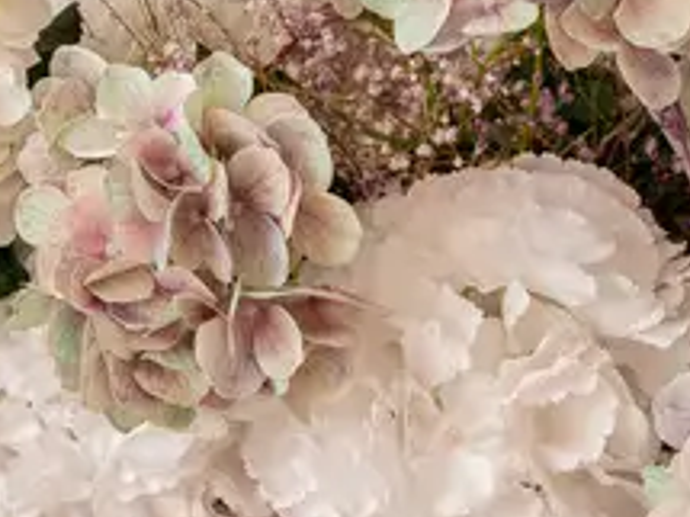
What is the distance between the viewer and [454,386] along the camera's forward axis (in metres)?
1.02

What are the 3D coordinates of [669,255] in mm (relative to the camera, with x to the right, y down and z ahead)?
(155, -1, 1047)

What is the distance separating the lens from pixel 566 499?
40.0 inches

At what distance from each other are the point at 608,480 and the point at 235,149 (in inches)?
9.0

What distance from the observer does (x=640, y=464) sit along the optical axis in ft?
3.34

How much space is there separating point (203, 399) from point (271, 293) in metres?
0.06

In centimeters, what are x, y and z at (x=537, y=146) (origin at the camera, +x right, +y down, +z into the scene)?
(10, -6, 112)

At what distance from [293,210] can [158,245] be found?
0.06 metres

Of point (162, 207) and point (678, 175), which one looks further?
point (678, 175)

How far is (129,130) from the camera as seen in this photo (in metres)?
0.99

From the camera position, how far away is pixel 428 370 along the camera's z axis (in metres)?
1.01

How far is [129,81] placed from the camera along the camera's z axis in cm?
99

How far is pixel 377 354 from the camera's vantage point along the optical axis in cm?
103

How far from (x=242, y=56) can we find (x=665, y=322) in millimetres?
263

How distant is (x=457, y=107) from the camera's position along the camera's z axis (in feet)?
3.56

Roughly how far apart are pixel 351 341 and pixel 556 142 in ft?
0.59

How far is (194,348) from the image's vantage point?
981 mm

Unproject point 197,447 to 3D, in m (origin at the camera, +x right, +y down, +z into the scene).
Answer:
(-0.07, 0.09, 1.05)

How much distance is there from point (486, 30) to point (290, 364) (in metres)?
0.17

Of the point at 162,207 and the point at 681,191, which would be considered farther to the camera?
the point at 681,191
